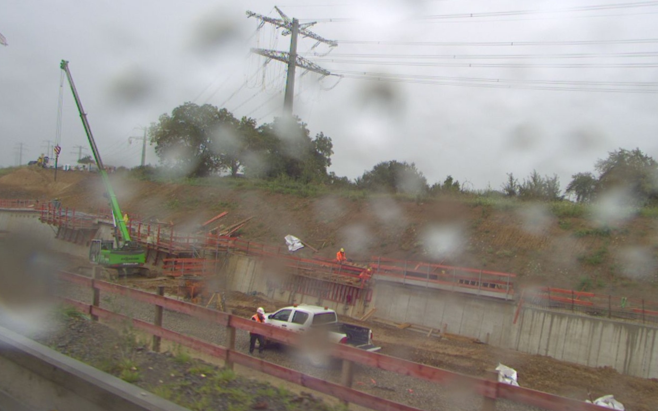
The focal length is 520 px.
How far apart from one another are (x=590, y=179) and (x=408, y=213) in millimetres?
20095

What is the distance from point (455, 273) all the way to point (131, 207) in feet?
162

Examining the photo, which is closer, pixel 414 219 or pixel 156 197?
pixel 414 219

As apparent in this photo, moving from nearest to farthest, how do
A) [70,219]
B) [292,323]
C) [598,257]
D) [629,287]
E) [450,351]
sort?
1. [292,323]
2. [450,351]
3. [629,287]
4. [598,257]
5. [70,219]

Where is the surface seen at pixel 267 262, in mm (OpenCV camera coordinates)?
(-4771, 4365, 42256)

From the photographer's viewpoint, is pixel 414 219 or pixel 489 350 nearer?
pixel 489 350

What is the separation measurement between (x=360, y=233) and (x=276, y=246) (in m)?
7.47

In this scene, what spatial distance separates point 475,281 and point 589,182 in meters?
26.8

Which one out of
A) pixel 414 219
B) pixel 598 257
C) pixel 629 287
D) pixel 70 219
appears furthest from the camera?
pixel 70 219

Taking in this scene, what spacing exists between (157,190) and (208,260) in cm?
3298

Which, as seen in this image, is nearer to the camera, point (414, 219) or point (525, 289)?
point (525, 289)

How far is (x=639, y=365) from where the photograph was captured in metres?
23.7

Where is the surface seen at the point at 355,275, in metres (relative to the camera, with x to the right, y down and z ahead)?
(1.79, 4.52, 34.88)

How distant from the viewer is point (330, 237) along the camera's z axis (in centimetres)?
4391

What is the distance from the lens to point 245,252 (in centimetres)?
4591

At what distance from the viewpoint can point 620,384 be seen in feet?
61.7

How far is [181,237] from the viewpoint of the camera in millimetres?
49951

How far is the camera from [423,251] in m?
37.6

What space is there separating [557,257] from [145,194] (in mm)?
56469

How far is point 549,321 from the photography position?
1061 inches

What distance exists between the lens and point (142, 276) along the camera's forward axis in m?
41.6

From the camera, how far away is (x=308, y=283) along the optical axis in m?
38.7

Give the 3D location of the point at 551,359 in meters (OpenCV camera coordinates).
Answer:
(9.83, 6.56, 21.90)
